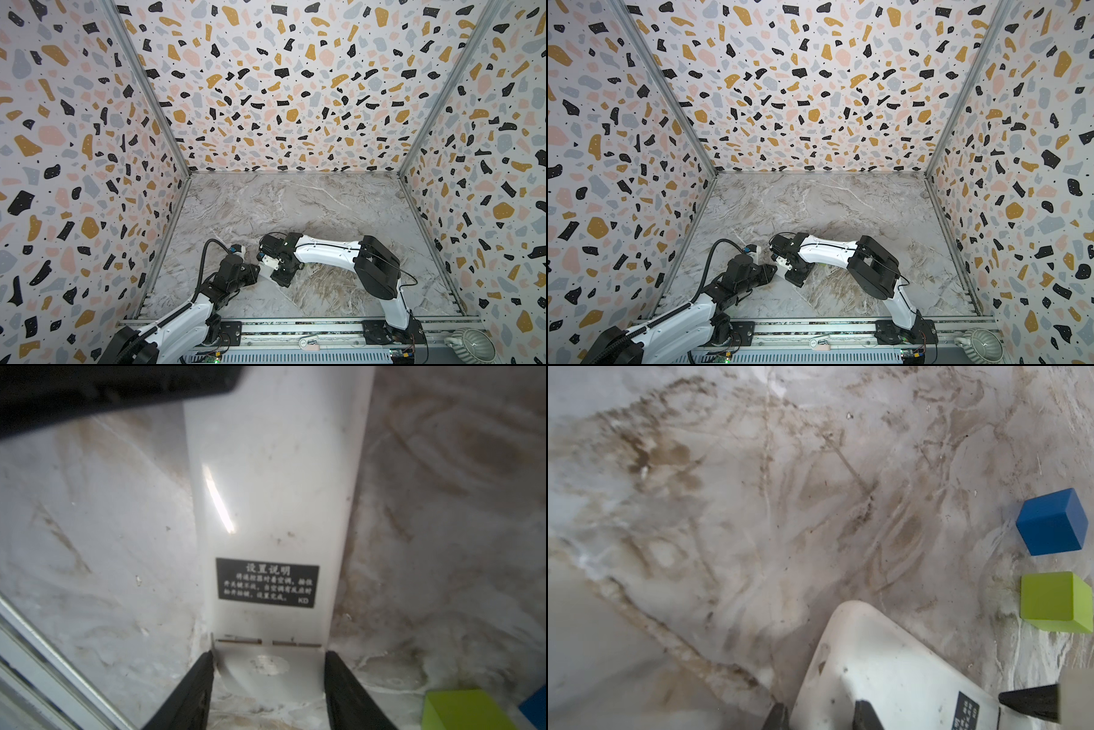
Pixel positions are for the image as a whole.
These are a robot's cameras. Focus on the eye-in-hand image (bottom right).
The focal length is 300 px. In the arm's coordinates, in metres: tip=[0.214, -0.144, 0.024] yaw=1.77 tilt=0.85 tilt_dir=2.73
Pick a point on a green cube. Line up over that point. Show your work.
Green cube: at (1054, 601)
Going straight down, the gripper lands at: (817, 725)
Gap right in the image ≈ 0.174 m
Gap up in the image ≈ 0.039 m
Image right, in the arm's axes = (cos(yaw), sin(yaw)) = (cos(1.77), sin(1.77)) = (-0.198, 0.980)
Image up, in the arm's axes = (-sin(yaw), cos(yaw)) = (-0.980, -0.198)
Move = gap right × image right + gap up × image up = 0.174 × (-0.198, 0.980) + 0.039 × (-0.980, -0.198) = (-0.073, 0.163) m
Target = tip + move = (0.214, -0.144) + (-0.073, 0.163) = (0.141, 0.019) m
Distance to move = √((-0.073)² + 0.163²) = 0.179 m
Lined up before moving (within 0.02 m)? 0.179 ≥ 0.02, so no
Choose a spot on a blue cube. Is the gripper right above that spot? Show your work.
Blue cube: at (1053, 520)
Going straight down, the gripper lands at: (817, 725)
Gap right in the image ≈ 0.180 m
Gap up in the image ≈ 0.089 m
Image right, in the arm's axes = (cos(yaw), sin(yaw)) = (cos(1.77), sin(1.77)) = (-0.198, 0.980)
Image up, in the arm's axes = (-sin(yaw), cos(yaw)) = (-0.980, -0.198)
Move = gap right × image right + gap up × image up = 0.180 × (-0.198, 0.980) + 0.089 × (-0.980, -0.198) = (-0.123, 0.159) m
Target = tip + move = (0.214, -0.144) + (-0.123, 0.159) = (0.091, 0.015) m
Distance to move = √((-0.123)² + 0.159²) = 0.201 m
Lined up (within 0.02 m)? 0.201 ≥ 0.02, so no
